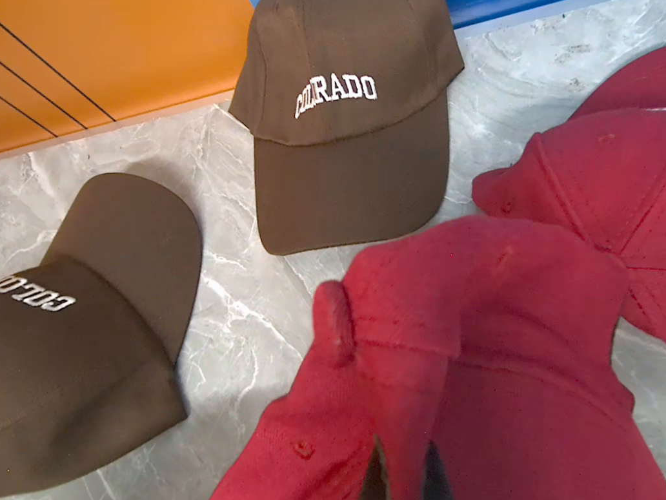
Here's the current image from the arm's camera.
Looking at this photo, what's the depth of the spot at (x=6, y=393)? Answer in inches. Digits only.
11

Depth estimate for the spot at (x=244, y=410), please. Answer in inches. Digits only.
12

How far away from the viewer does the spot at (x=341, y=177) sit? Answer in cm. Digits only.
31

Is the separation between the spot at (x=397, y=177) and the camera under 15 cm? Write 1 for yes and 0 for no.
0

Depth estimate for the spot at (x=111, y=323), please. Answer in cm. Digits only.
32

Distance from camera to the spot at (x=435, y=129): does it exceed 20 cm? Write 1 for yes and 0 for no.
1

